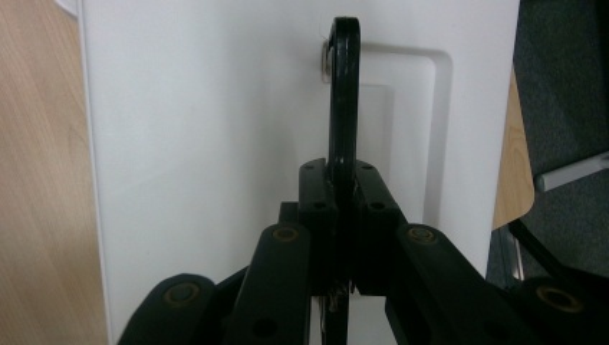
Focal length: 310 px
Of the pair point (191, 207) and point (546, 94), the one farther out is point (546, 94).
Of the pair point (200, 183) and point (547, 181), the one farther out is point (547, 181).
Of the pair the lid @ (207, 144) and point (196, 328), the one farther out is the lid @ (207, 144).
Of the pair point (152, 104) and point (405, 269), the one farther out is point (152, 104).
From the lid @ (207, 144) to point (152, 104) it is 3.7 cm.
